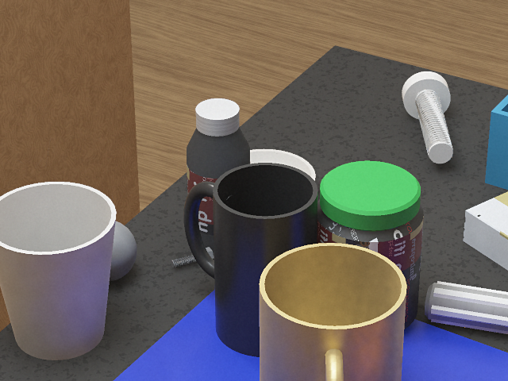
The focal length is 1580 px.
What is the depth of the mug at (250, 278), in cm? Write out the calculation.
Real size: about 12.4 cm
Opposite edges: (250, 163), (250, 355)
Apparent size = 355 - 163 = 192 px
Distance from the camera = focal length * real size / apparent size = 1580 * 12.4 / 192 = 102.0 cm
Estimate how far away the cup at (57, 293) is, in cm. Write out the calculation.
Real size: about 11.5 cm
Opposite edges: (57, 182), (57, 359)
Apparent size = 359 - 182 = 177 px
Distance from the camera = focal length * real size / apparent size = 1580 * 11.5 / 177 = 102.7 cm
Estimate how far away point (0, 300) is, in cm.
145.1
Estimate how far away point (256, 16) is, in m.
3.17
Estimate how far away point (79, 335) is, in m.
1.01
